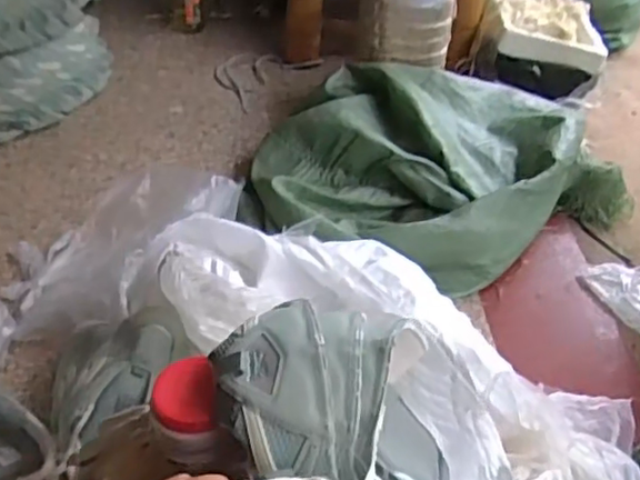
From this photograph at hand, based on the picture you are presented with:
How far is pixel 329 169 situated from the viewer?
51.07 inches

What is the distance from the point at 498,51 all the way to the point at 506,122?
352 millimetres

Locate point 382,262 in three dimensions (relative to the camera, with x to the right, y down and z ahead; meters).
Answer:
(0.091, 0.033, 1.007)

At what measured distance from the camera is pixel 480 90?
1.486 metres

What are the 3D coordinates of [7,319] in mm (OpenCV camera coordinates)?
(-458, 116, 1022)

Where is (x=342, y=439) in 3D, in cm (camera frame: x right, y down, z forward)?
(1.5, 12.9, 45.1)

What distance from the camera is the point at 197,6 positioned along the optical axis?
1.830m

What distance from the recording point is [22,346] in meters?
1.036

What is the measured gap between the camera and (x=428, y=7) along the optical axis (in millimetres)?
1413

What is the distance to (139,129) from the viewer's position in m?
1.505

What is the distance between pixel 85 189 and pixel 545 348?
0.886 metres

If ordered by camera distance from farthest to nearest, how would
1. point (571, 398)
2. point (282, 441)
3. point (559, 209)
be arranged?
point (559, 209) > point (571, 398) > point (282, 441)

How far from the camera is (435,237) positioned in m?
1.130

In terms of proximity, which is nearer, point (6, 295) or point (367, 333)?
point (367, 333)

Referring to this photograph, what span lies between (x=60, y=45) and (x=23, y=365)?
2.543ft

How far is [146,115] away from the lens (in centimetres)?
154.8

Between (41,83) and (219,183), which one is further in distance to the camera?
(41,83)

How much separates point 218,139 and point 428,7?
515 millimetres

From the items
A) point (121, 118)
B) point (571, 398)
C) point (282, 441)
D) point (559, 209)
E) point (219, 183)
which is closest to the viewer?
point (282, 441)

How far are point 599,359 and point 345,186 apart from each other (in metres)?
0.520

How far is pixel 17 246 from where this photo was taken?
1.191 m

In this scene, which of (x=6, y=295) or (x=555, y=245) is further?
(x=555, y=245)

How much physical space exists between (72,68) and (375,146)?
69.1 centimetres
